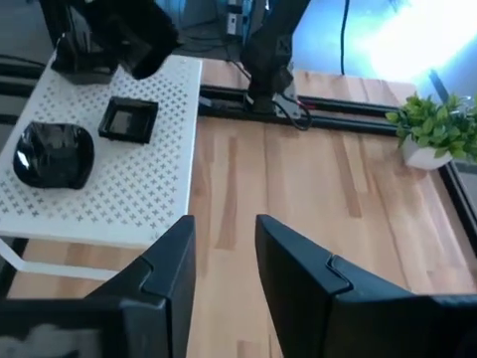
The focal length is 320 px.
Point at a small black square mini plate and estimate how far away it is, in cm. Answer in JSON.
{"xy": [127, 123], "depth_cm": 40.8}
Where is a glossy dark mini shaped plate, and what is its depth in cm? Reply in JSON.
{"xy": [55, 147], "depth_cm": 36.0}
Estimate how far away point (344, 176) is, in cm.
60.8
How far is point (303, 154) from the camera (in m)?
0.630
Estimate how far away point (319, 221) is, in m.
0.549
